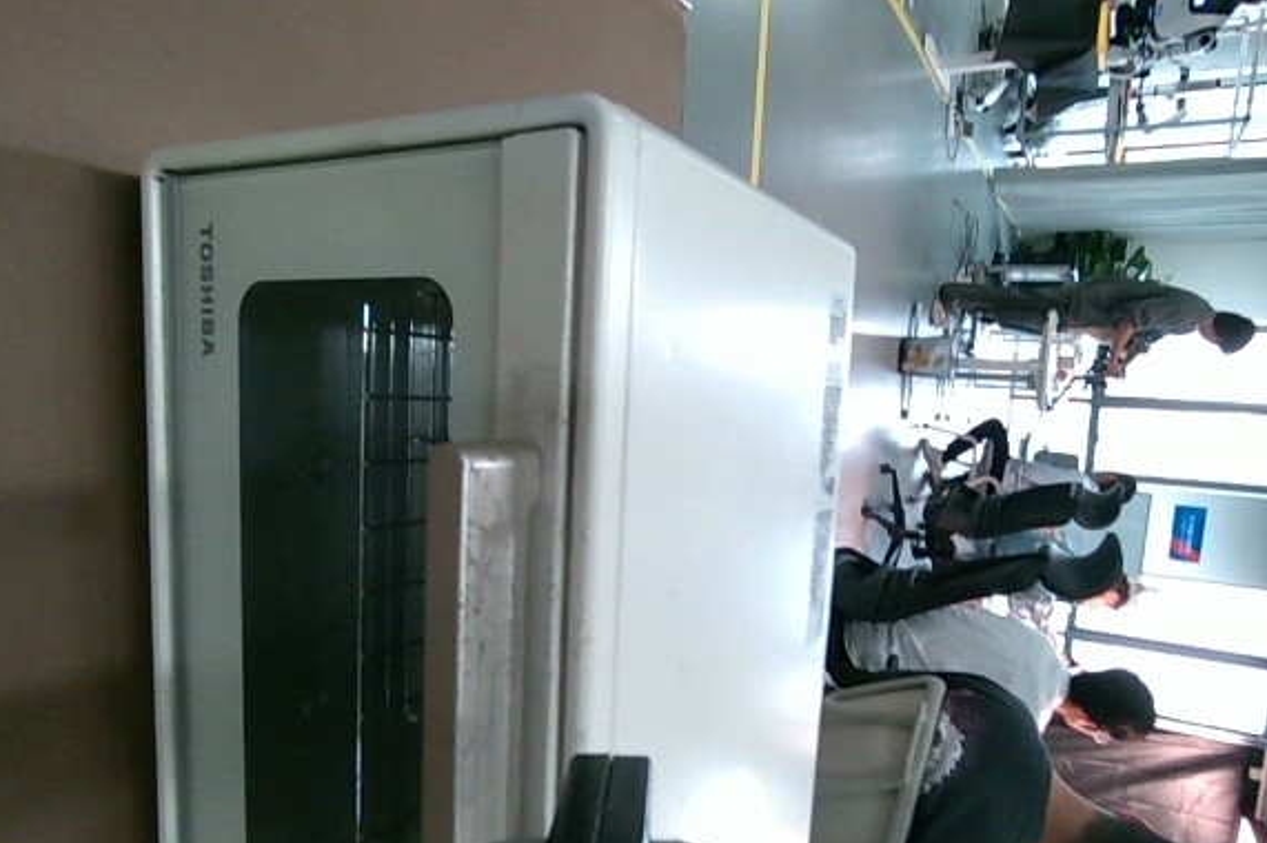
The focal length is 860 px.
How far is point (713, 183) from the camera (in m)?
0.24
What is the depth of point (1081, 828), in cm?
138.4
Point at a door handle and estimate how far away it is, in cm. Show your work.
Location: (484, 653)
Edge pixels: (424, 665), (522, 670)
Span in pixels = √((522 - 424)² + (670 - 665)²) = 98 px
Real span ≈ 2.4 cm
Depth = focal length · real span / span in pixels = 860 · 2.4 / 98 = 21.1 cm
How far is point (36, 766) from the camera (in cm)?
29.1
